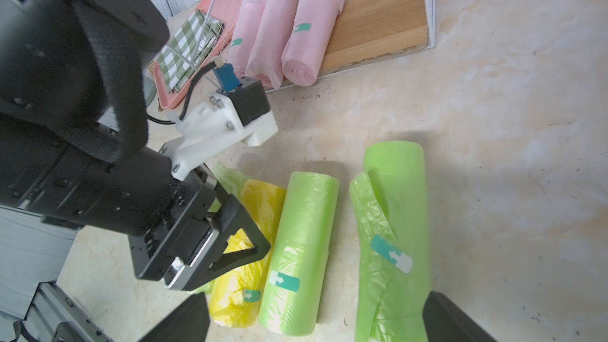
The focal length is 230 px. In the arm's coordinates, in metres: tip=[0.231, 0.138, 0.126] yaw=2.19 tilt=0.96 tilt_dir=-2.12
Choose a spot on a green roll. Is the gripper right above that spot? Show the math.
Green roll: at (298, 263)
Where the gripper would land: (370, 288)
Offset right in the picture ≈ -0.061 m
Offset up in the picture ≈ 0.014 m
Picture right, in the arm's axes = (cos(yaw), sin(yaw)) = (cos(2.19), sin(2.19)) = (-0.580, 0.814)
Picture up, in the arm's axes = (-sin(yaw), cos(yaw)) = (-0.814, -0.580)
Move = offset right × picture right + offset up × picture up = -0.061 × (-0.580, 0.814) + 0.014 × (-0.814, -0.580) = (0.024, -0.058) m
New position = tip + move = (0.231, 0.138) + (0.024, -0.058) = (0.255, 0.080) m
Length of the move = √(0.024² + (-0.058)²) = 0.063 m
Lined up (within 0.02 m)? 0.063 ≥ 0.02, so no
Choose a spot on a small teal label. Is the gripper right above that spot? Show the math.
Small teal label: at (287, 282)
Where the gripper would land: (370, 288)
Offset right in the picture ≈ -0.072 m
Offset up in the picture ≈ 0.001 m
Picture right, in the arm's axes = (cos(yaw), sin(yaw)) = (cos(2.19), sin(2.19)) = (-0.580, 0.814)
Picture up, in the arm's axes = (-sin(yaw), cos(yaw)) = (-0.814, -0.580)
Move = offset right × picture right + offset up × picture up = -0.072 × (-0.580, 0.814) + 0.001 × (-0.814, -0.580) = (0.041, -0.059) m
New position = tip + move = (0.231, 0.138) + (0.041, -0.059) = (0.272, 0.079) m
Length of the move = √(0.041² + (-0.059)²) = 0.072 m
Lined up (within 0.02 m)? 0.072 ≥ 0.02, so no
